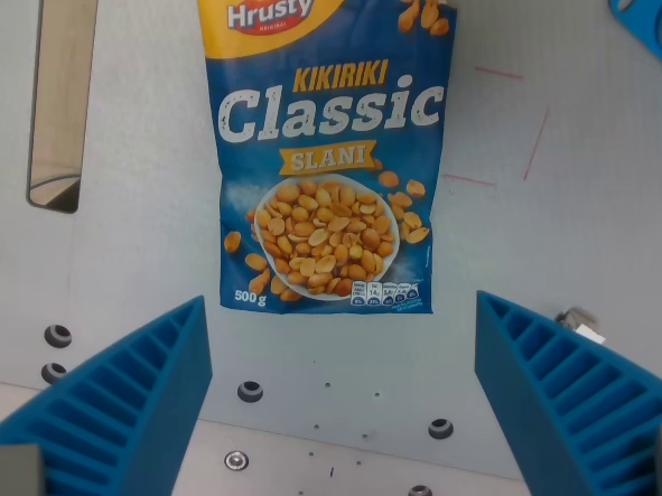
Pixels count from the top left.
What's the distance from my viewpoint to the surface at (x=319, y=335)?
462 mm
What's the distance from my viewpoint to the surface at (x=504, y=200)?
427 mm
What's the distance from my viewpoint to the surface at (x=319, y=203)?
391 mm
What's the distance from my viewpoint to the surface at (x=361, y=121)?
371 mm
